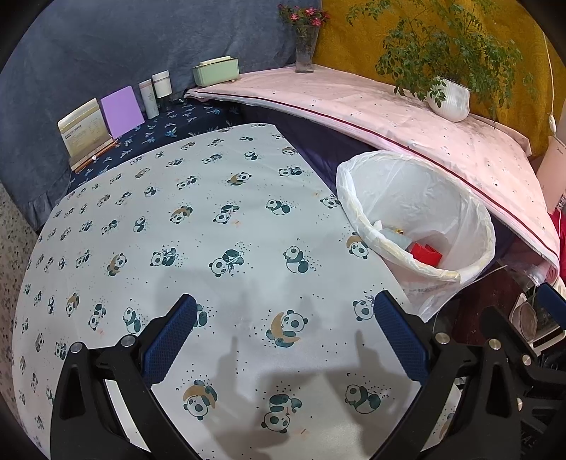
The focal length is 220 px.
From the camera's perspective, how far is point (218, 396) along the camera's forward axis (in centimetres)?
13.1

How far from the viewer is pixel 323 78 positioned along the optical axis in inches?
30.20

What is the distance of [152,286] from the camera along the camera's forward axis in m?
0.200

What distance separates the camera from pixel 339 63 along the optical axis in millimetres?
895

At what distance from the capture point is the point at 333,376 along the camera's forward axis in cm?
14.0

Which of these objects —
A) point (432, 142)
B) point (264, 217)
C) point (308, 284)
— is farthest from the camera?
point (432, 142)

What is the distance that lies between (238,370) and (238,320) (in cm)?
4.6

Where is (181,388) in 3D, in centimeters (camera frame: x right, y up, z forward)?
(-8.7, -13.5, 13.3)

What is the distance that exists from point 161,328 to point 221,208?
218 millimetres

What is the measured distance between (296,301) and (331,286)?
3.6 centimetres

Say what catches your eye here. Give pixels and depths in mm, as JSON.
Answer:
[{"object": "panda-print tablecloth", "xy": [212, 248], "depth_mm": 230}]

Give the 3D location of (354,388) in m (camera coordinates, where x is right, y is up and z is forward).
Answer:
(0.056, -0.125, 0.131)

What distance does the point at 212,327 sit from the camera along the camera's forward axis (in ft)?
0.570

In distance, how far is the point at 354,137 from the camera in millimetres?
399

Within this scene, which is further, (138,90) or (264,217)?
(138,90)

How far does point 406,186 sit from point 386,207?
0.063m

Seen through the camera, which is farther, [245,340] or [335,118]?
[335,118]

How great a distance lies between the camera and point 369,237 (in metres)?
0.219
